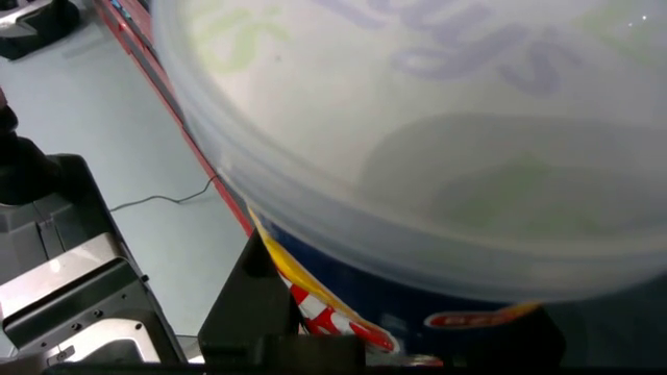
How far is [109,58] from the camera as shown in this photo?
1.95 metres

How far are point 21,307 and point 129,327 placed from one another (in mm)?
140

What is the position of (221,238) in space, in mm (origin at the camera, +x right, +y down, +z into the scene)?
(-415, 191, 1291)

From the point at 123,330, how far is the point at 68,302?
87 mm

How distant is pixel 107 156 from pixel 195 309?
890 millimetres

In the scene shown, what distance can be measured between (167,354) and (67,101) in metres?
1.99

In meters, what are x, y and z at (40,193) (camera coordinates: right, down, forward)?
(-0.429, 0.008, 0.501)

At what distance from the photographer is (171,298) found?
120.7cm

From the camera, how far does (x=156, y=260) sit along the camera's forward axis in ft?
4.23

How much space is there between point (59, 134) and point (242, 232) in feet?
3.88

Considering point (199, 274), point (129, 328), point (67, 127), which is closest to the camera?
point (129, 328)

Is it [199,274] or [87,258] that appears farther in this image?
[199,274]

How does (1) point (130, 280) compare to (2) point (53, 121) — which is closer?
(1) point (130, 280)

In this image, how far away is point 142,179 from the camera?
4.844 ft

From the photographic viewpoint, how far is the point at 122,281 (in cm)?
45.0

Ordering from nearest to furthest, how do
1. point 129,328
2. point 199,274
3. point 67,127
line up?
point 129,328, point 199,274, point 67,127

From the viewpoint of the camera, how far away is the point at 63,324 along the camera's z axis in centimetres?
42.7

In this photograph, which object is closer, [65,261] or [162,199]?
[65,261]

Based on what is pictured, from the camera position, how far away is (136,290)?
17.73 inches

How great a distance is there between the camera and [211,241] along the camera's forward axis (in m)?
1.29

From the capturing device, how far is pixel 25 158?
475 millimetres

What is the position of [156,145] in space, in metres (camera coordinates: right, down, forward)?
(-0.799, -0.193, 1.562)

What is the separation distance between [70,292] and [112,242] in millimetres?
74
